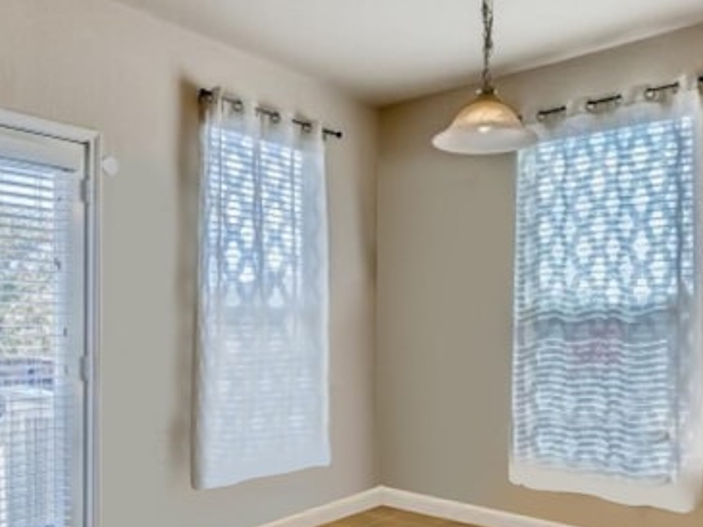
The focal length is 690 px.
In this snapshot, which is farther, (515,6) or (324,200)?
(324,200)

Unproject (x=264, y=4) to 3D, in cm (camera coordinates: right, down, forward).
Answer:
(-40, -117, 319)

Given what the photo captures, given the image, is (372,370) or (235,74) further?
(372,370)

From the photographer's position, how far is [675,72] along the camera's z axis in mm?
3512

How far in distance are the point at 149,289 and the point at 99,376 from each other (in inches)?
18.7

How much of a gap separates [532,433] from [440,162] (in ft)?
5.67

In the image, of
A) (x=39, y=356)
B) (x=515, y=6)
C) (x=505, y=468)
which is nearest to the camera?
(x=39, y=356)

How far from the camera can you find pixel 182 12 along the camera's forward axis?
3.25 metres

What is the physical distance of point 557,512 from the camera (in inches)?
148

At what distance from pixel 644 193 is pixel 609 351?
0.79m

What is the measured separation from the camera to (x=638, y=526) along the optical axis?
11.4ft

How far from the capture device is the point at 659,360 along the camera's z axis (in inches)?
132

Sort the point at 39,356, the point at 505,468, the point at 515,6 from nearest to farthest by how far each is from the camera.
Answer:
the point at 39,356, the point at 515,6, the point at 505,468

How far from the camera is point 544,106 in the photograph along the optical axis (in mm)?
3934

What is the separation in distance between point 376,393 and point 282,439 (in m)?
1.06

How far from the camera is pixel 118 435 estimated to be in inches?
119

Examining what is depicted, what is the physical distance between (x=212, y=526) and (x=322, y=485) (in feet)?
2.88

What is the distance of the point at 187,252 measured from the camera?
338 cm

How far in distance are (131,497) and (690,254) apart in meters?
2.84

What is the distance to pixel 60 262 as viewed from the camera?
2854 millimetres

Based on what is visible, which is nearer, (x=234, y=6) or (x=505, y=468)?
(x=234, y=6)

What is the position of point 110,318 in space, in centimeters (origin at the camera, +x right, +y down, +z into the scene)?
(-109, 25, 305)

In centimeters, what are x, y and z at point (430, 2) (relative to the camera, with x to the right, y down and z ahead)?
(35, -117, 320)
